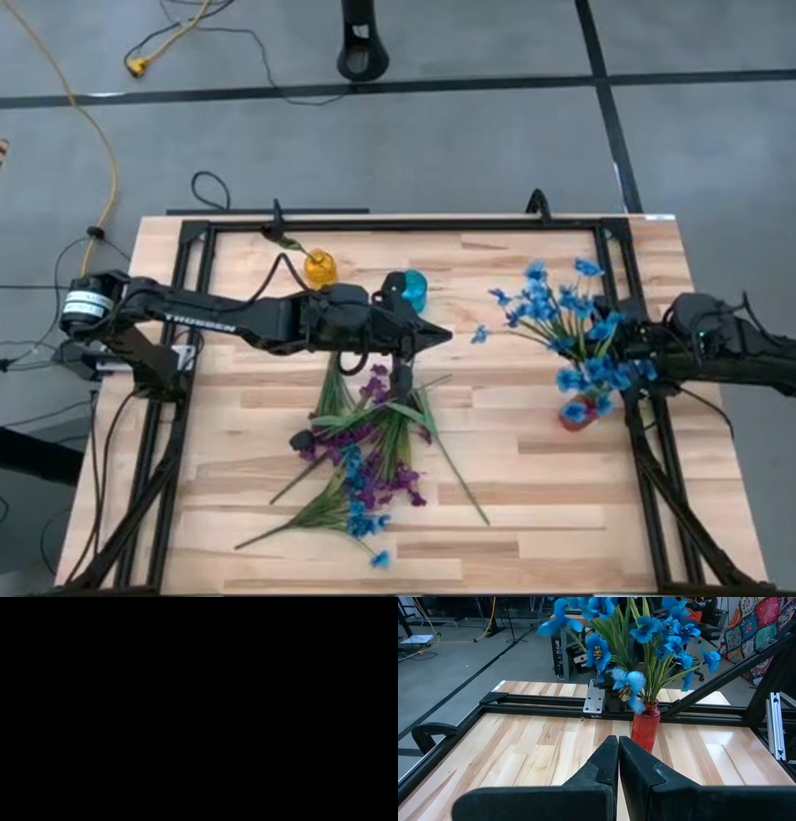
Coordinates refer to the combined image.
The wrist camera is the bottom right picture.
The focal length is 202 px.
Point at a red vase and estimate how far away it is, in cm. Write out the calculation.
Pixel: (646, 725)
Edge pixels: (632, 721), (657, 727)
Span in the image = sqrt((657 - 632)^2 + (727 - 721)^2) = 26 px
Physical span: about 4.9 cm
Depth = focal length * physical span / span in the image = 202 * 4.9 / 26 = 38.1 cm
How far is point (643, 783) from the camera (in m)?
0.06
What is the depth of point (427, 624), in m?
4.11
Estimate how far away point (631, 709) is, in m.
0.55
